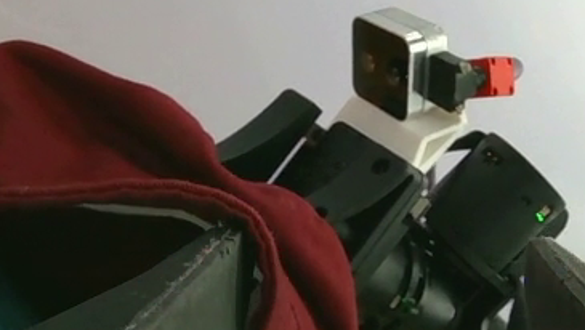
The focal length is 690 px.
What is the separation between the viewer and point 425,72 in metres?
0.299

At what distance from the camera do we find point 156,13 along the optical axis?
68.6cm

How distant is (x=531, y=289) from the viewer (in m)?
0.131

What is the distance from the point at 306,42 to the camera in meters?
0.727

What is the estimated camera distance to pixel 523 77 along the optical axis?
797 mm

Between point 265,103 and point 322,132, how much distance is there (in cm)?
42.2

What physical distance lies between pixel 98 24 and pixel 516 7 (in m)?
0.451

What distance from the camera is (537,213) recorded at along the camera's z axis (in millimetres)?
334

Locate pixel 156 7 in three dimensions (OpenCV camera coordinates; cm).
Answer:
(-12.8, -15.2, 68.5)

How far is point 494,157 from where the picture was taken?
0.338m

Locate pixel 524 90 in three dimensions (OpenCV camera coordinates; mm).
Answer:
(280, -90, 801)

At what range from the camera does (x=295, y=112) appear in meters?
0.311

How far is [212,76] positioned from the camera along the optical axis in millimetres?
715

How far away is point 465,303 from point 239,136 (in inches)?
5.85

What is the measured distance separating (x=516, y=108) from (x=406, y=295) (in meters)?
0.548

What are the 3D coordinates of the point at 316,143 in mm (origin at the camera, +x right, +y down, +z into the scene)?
(12, -10, 310)
